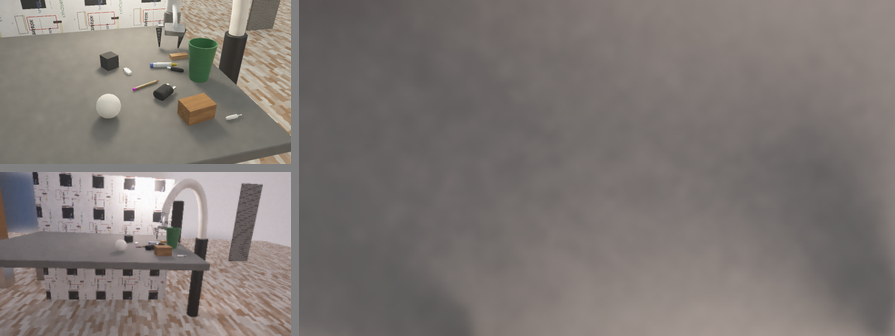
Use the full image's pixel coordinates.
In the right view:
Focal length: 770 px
Prompt: Please determine how far apart the surface at x=616, y=57 and the surface at x=588, y=260 are. (Unit: centimetres) No need to be exact. Write numbers in words.
Response: Three centimetres.

Prompt: What's the distance from my viewpoint to the surface at x=616, y=57? (Unit: centimetres) No need to be exact. Write numbers in words.
Response: Ten centimetres.

Prompt: Guess how far the surface at x=588, y=260 is from the lens. (Unit: centimetres) No need to be exact. Write numbers in words.
Response: Twelve centimetres.

Prompt: Camera distance of the surface at x=655, y=26? (Unit: centimetres) No need to be exact. Write numbers in words.
Response: Ten centimetres.

Prompt: does the surface at x=829, y=100 exceed 8.1 centimetres in distance from the camera
Return a boolean.
Response: True

Prompt: Depth of the surface at x=351, y=15 from the viewer? (Unit: centimetres) No need to be exact. Write numbers in words.
Response: Ten centimetres.

Prompt: From the camera, how far is the surface at x=402, y=106? (Unit: centimetres) No need to be exact. Write numbers in words.
Response: Eleven centimetres.

Prompt: Find the depth of the surface at x=840, y=41. (Unit: centimetres) No need to be exact. Write numbers in words.
Response: Ten centimetres.

